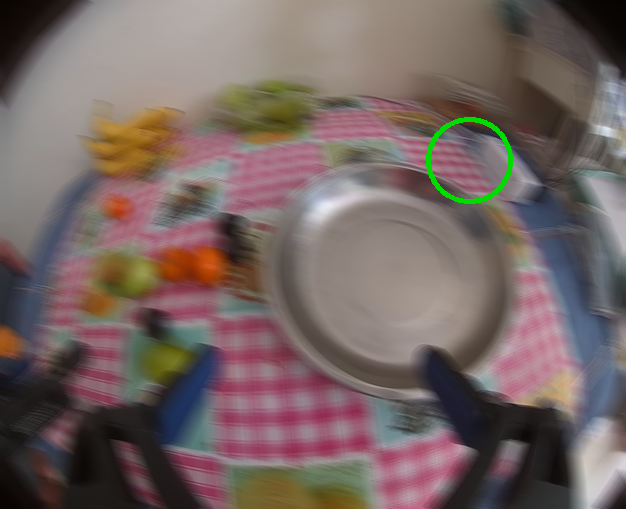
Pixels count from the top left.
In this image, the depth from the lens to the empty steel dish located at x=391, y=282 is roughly 8.2 in.
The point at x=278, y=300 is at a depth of 6.8 in.
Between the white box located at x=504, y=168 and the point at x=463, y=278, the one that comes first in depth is the point at x=463, y=278.
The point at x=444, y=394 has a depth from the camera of 3.0 in.
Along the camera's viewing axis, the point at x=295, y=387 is 6.7 in out.
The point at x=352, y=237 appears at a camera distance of 9.2 in.
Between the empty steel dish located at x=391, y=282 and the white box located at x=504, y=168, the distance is 10.4 in.
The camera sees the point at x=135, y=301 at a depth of 8.5 in.
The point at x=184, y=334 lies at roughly 7.7 in from the camera.
